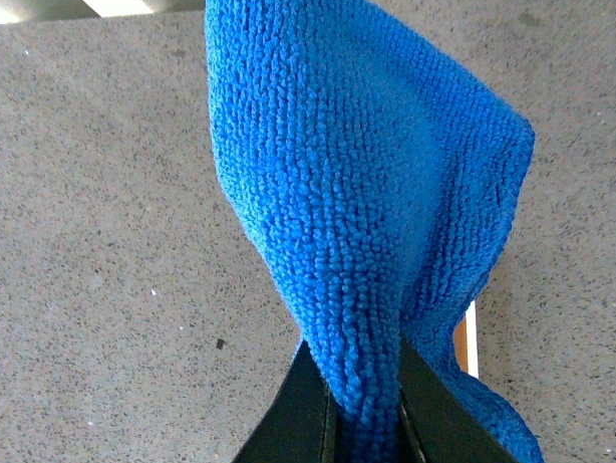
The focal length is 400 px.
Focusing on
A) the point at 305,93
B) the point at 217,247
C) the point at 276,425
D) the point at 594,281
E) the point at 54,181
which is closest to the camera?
the point at 276,425

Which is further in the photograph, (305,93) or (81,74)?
(81,74)

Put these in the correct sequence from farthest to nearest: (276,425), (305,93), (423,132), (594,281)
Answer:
(594,281), (423,132), (305,93), (276,425)

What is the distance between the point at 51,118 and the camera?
14.29 inches

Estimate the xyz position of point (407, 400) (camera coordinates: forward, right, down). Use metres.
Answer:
(0.065, 0.016, 0.028)

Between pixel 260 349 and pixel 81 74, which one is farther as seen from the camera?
pixel 81 74

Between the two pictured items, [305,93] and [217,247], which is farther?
[217,247]

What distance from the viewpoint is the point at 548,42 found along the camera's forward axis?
0.940ft

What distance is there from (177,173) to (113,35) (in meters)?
0.157

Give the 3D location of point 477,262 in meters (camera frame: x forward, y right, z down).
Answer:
(0.113, 0.048, 0.009)

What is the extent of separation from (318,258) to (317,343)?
15 mm

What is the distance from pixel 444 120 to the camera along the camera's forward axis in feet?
0.407

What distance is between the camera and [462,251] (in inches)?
4.41

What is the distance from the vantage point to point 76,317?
12.49 inches

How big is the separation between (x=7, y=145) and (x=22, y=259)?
4.44 inches

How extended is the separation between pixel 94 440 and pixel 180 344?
0.096 m

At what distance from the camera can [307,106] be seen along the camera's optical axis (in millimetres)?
80

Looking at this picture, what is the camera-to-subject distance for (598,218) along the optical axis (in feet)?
0.843

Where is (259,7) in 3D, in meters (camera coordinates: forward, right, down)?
(0.088, -0.011, -0.049)

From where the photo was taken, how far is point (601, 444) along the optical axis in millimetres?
232

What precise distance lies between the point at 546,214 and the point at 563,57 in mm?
116

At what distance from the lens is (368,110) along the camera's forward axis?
89 millimetres

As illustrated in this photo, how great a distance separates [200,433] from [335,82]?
272 mm
